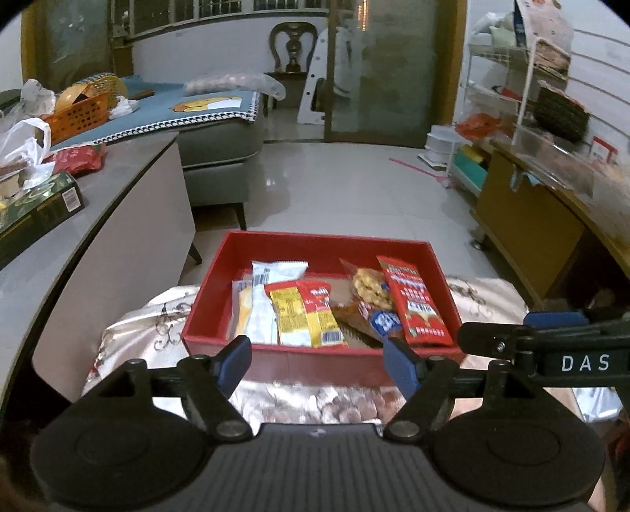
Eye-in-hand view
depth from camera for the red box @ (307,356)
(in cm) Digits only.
25.5
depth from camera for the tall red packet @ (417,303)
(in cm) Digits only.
30.6
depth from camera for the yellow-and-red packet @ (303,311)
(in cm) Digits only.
30.3
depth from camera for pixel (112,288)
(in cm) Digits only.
34.4
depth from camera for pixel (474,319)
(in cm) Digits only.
37.0
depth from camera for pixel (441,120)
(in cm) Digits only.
152.1
